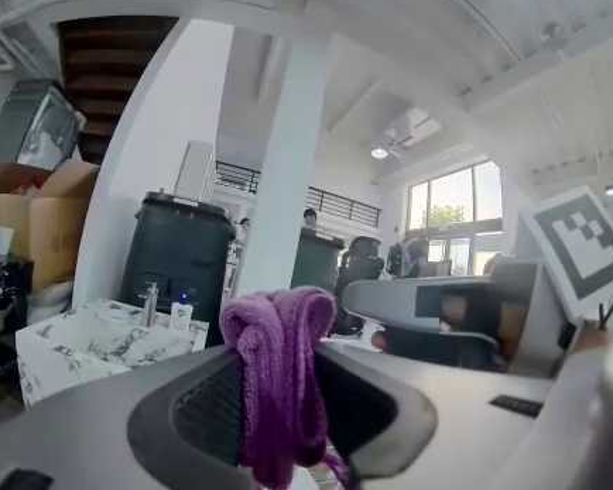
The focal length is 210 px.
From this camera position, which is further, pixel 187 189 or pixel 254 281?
pixel 187 189

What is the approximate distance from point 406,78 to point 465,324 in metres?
2.00

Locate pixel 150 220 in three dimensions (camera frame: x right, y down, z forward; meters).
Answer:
(-0.812, -0.125, 0.933)

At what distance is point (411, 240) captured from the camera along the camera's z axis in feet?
8.99

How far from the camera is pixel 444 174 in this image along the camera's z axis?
17.895ft

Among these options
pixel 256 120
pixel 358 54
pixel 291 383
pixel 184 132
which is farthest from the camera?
pixel 256 120

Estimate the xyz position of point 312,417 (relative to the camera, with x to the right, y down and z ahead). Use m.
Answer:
(0.006, 0.083, 0.087)

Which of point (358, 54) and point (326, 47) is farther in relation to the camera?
point (358, 54)

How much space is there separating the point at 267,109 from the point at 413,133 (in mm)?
4066

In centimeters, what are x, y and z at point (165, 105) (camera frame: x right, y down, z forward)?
(-95.1, -99.2, 112.4)

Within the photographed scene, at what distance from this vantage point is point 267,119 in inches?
216.10

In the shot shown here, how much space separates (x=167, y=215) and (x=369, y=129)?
19.813 feet

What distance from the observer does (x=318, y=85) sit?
985 millimetres

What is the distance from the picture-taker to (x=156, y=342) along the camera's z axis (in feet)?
1.98

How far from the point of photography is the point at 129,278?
2.908 feet

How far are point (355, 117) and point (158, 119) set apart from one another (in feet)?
17.28

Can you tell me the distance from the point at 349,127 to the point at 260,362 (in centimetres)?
652.9

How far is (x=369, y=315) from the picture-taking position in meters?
0.14

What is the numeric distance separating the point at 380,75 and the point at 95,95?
2765 millimetres

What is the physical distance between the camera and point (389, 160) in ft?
21.70

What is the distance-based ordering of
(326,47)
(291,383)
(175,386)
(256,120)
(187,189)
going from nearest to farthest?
(175,386) → (291,383) → (326,47) → (187,189) → (256,120)

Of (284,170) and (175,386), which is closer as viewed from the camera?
(175,386)

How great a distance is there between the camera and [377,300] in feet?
0.45
